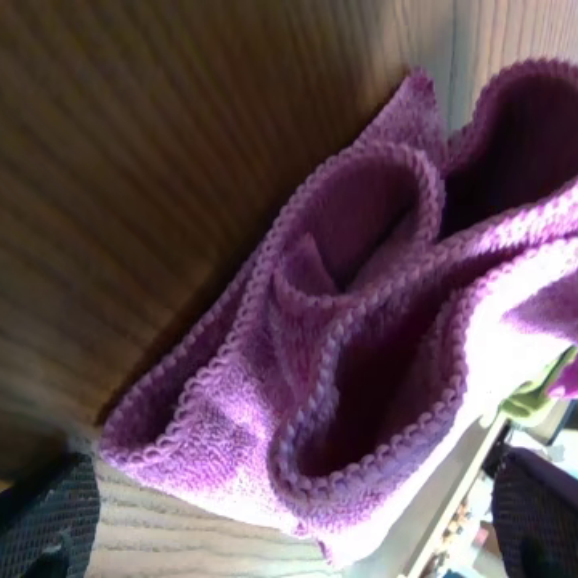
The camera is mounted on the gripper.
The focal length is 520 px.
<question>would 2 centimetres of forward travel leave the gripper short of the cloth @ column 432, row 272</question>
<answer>Nope</answer>
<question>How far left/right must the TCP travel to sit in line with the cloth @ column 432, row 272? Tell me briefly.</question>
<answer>Probably 2.5 centimetres to the right.</answer>
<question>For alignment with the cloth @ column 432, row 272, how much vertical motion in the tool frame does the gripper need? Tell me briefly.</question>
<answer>About 3.7 centimetres up.</answer>
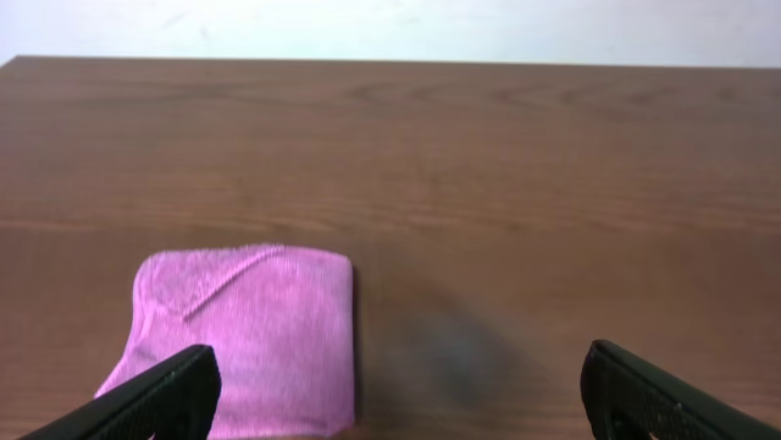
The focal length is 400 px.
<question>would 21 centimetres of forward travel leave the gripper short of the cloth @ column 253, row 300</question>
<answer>Nope</answer>
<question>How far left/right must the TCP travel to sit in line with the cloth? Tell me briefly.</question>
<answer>Probably 9.8 centimetres to the left.</answer>
